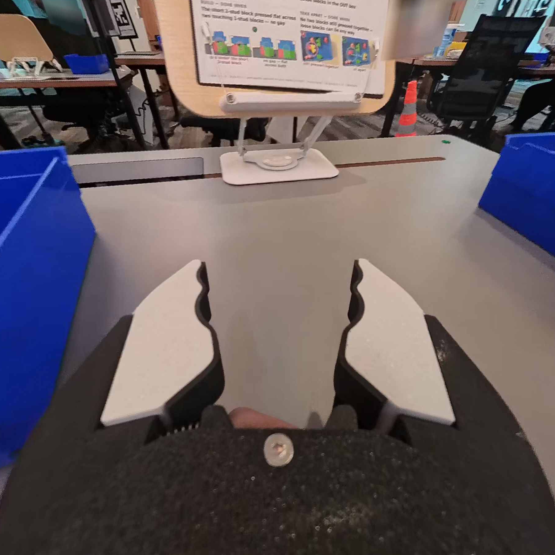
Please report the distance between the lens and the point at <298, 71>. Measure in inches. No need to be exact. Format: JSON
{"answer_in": 14}
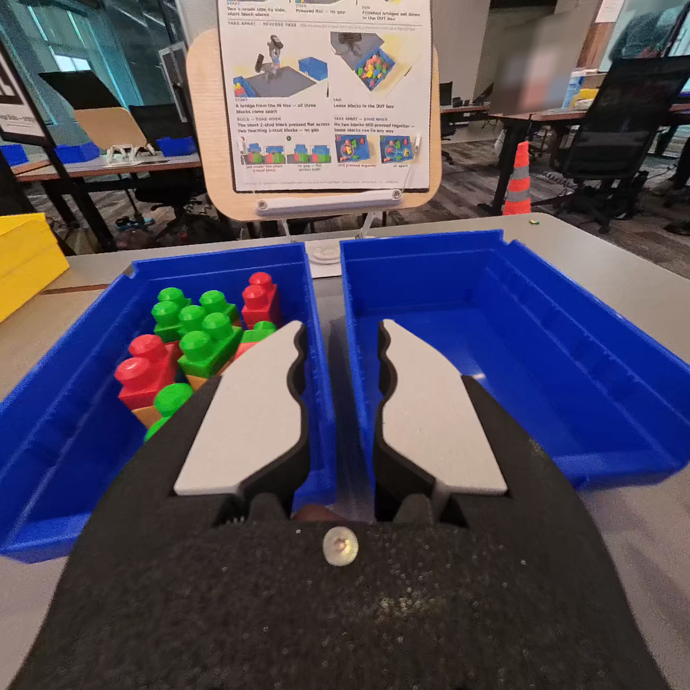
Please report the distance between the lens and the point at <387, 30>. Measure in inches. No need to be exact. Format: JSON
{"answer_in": 15}
